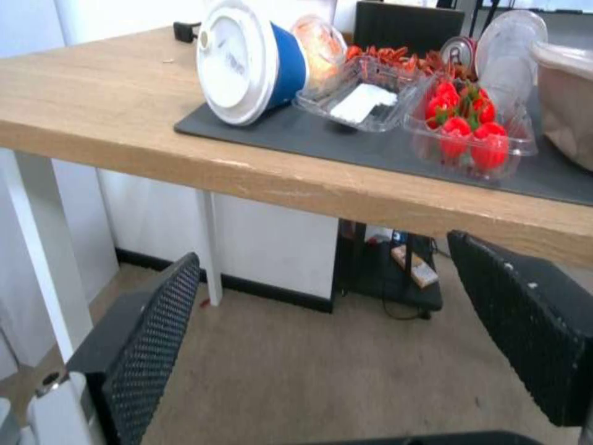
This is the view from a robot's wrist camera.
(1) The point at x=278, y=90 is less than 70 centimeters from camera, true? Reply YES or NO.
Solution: YES
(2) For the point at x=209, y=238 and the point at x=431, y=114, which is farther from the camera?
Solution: point at x=209, y=238
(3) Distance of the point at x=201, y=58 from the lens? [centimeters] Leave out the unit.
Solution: 27
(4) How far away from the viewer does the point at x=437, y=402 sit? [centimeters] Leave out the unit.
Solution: 93
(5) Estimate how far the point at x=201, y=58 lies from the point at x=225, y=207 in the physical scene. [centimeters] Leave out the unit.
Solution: 79
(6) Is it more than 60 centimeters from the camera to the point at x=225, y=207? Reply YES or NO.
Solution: YES
